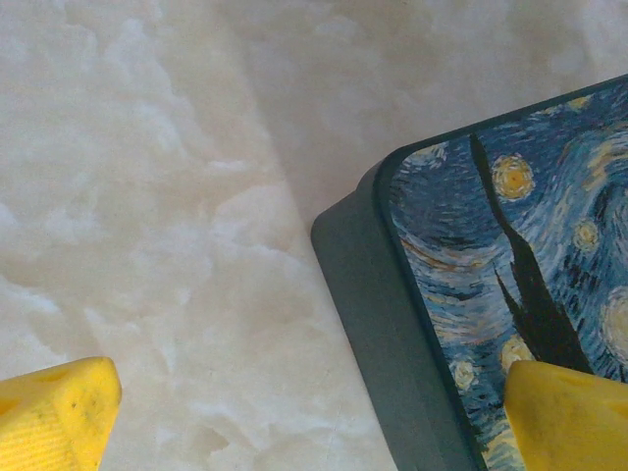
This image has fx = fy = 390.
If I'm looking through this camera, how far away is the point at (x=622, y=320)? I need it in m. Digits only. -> 0.106
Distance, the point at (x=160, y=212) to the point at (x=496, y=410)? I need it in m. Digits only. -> 0.131
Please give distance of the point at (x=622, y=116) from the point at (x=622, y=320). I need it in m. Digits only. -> 0.061
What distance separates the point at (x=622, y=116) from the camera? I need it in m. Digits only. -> 0.115
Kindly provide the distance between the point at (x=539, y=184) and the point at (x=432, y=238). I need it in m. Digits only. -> 0.038
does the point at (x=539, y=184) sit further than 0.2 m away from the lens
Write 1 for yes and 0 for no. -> 0
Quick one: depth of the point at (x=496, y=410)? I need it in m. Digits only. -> 0.093
